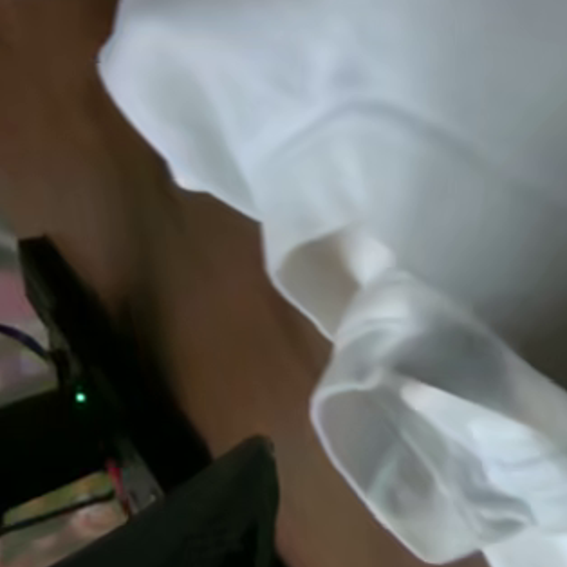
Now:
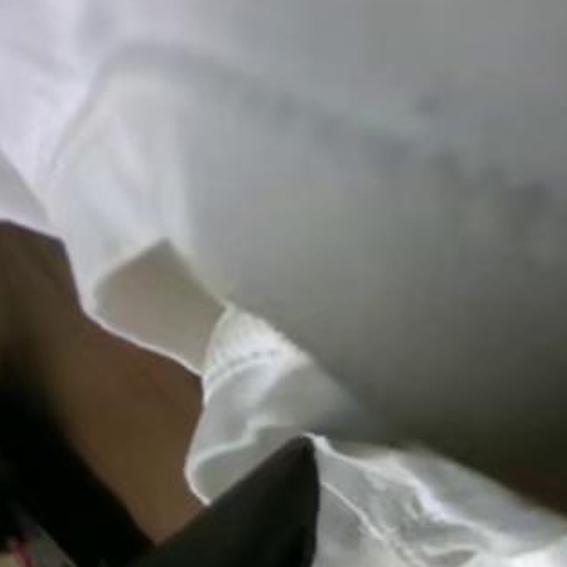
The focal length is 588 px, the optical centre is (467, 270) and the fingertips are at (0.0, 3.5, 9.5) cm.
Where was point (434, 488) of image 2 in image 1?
[505, 458]
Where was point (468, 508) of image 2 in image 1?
[531, 480]
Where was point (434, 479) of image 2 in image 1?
[506, 450]
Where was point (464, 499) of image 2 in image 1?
[529, 471]
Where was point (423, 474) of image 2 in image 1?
[497, 444]
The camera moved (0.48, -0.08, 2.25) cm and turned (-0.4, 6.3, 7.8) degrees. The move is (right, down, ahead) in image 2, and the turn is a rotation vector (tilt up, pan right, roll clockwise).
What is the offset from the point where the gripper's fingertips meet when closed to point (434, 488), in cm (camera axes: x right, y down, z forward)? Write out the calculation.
Same point in image 1: (505, 458)
Lens distortion: small
With the camera's turn undone = (505, 458) rotated by (0.4, -6.3, -7.8) degrees = (465, 450)
Parallax in y = 450 − 488 = -38 px
Pixels from centre = 450 − 270 = 180 px
Depth = (focal length × move down − pixels from centre × move ahead) ÷ parallax = (588 × (-0.08) − 180 × 2.25) ÷ (-38) = (-47.04 − 405) ÷ (-38) = -452.04 ÷ (-38) = 11.9 cm
Right of the camera = (x − centre x) × depth ÷ focal length = (434 − 467) × 11.9 ÷ 588 = -0.7 cm
Down from the camera = (y − centre y) × depth ÷ focal length = (488 − 270) × 11.9 ÷ 588 = 4.4 cm
Offset = (right, down, depth) − fingertips = (-0.7, 4.4, 11.9) − (0.0, 3.5, 9.5) = (-0.7, 0.9, 2.4) cm
Would the fingertips close on that exact spot? no
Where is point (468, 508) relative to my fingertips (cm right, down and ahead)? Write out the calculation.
Same point in image 1: (531, 480)
Lens distortion: small
With the camera's turn undone = (531, 480) rotated by (0.4, -6.3, -7.8) degrees = (493, 468)
Parallax in y = 468 − 508 = -40 px
Pixels from centre = 468 − 270 = 198 px
Depth = (focal length × move down − pixels from centre × move ahead) ÷ parallax = (588 × (-0.08) − 198 × 2.25) ÷ (-40) = (-47.04 − 445.5) ÷ (-40) = -492.54 ÷ (-40) = 12.3 cm
Right of the camera = (x − centre x) × depth ÷ focal length = (468 − 467) × 12.3 ÷ 588 = 0.0 cm
Down from the camera = (y − centre y) × depth ÷ focal length = (508 − 270) × 12.3 ÷ 588 = 5.0 cm
Offset = (right, down, depth) − fingertips = (0.0, 5.0, 12.3) − (0.0, 3.5, 9.5) = (0.0, 1.5, 2.8) cm
Would the fingertips close on that exact spot? no
